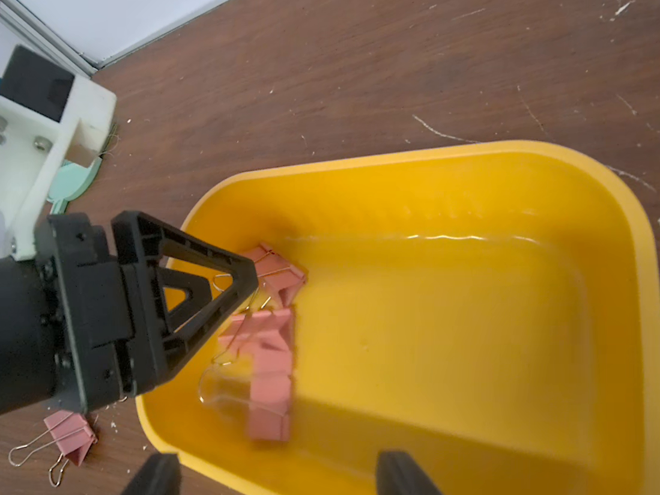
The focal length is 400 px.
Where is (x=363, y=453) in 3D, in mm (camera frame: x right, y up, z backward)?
(16, -106, -231)

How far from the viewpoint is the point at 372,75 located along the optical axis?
355 mm

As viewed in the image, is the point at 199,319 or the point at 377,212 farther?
the point at 377,212

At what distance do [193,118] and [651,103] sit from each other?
1.274 feet

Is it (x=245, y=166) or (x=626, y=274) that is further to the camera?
(x=245, y=166)

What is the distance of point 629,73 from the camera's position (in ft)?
0.883

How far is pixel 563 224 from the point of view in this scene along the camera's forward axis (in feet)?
0.719

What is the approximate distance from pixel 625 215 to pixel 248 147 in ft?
0.967

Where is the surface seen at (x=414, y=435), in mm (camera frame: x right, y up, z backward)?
(42, -93, -226)

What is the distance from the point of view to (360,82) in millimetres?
358

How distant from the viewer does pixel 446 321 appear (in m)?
0.245

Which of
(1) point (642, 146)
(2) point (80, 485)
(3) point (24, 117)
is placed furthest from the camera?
(2) point (80, 485)

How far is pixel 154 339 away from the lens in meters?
0.150

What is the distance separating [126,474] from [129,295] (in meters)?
0.221

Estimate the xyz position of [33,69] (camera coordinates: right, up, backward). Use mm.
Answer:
(-134, 76, -162)

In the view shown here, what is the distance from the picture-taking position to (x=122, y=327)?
139mm

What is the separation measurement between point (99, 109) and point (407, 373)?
0.209 meters

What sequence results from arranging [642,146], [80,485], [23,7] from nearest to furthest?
[642,146] < [80,485] < [23,7]

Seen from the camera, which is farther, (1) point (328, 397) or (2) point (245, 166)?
(2) point (245, 166)

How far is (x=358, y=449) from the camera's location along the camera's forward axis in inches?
9.16

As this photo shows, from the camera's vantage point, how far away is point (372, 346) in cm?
25.5

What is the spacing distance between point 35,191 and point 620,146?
11.81 inches

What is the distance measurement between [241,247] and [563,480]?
0.738 ft
